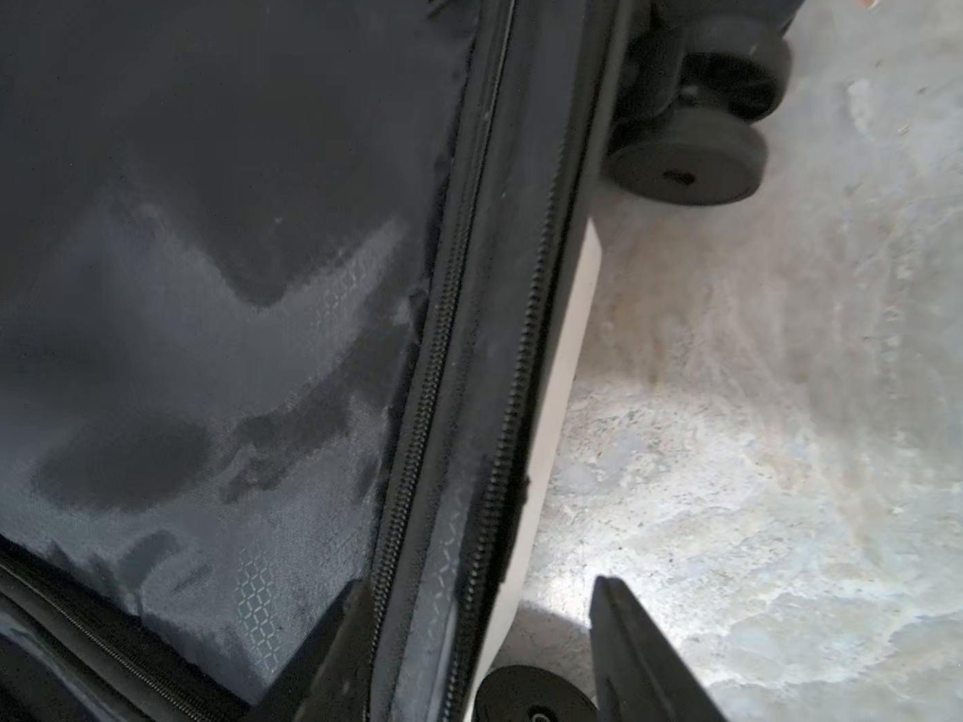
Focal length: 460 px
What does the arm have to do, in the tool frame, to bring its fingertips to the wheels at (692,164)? 75 millimetres right / 63 millimetres up / 115 millimetres forward.
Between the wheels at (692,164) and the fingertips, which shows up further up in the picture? The wheels at (692,164).
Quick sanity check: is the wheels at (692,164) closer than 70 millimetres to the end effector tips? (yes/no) No.
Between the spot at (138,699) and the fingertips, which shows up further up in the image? The fingertips.
